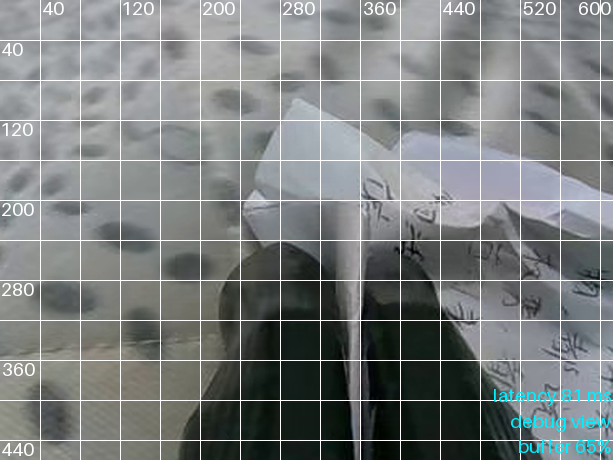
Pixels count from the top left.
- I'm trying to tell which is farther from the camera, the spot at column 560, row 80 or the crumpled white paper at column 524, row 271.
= spot at column 560, row 80
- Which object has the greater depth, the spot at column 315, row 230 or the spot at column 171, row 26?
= spot at column 171, row 26
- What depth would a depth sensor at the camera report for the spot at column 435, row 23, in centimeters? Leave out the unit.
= 15
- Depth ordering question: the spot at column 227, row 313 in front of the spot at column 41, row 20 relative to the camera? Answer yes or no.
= yes
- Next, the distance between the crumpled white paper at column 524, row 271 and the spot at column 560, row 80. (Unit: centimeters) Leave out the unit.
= 6
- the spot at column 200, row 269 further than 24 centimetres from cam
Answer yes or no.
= no
